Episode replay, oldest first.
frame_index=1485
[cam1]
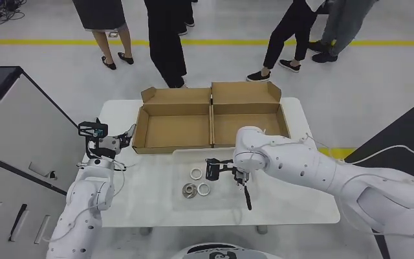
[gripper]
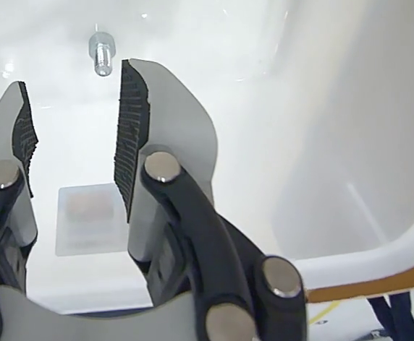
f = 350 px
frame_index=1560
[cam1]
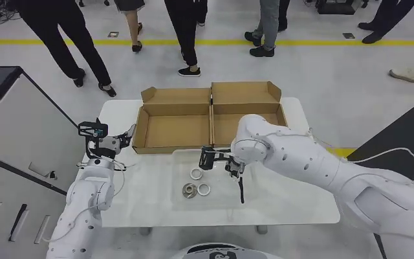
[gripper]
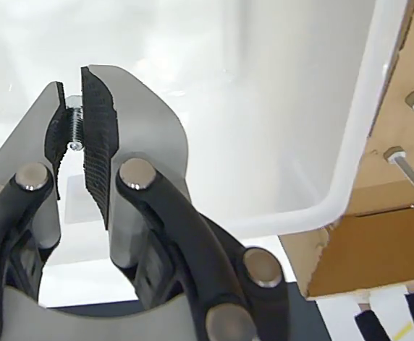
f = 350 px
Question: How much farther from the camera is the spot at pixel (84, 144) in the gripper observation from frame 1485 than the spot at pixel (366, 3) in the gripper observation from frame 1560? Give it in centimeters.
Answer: 10.8 cm

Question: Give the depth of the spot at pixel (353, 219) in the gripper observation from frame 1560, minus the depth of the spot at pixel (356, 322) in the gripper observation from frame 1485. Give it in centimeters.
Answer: -489.1 cm

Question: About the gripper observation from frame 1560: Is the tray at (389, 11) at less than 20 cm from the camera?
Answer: yes

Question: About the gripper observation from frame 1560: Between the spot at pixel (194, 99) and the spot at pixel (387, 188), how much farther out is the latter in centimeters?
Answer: 12.8 cm

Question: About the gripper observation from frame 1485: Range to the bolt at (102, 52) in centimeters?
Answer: 14.5 cm

